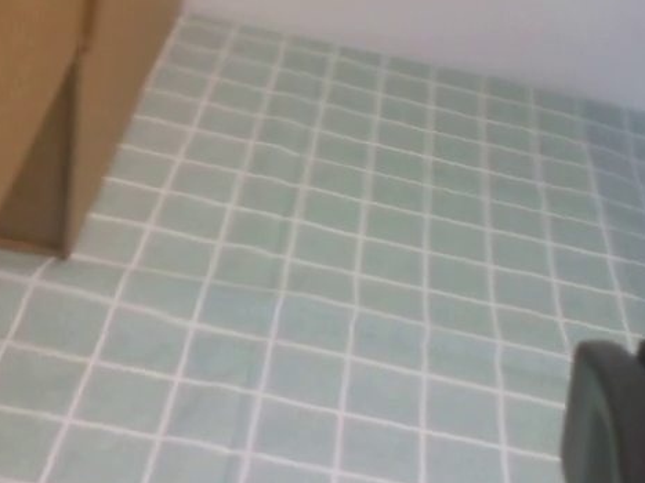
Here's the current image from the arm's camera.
farthest of point (618, 53) and point (229, 122)	point (618, 53)
line length point (611, 222) to point (136, 246) (cm)	37.7
measured depth of point (631, 65) (cm)	79.5
straight-line distance point (229, 122) to point (631, 65) (cm)	39.3
deeper of point (611, 222) and point (136, 246)	point (611, 222)
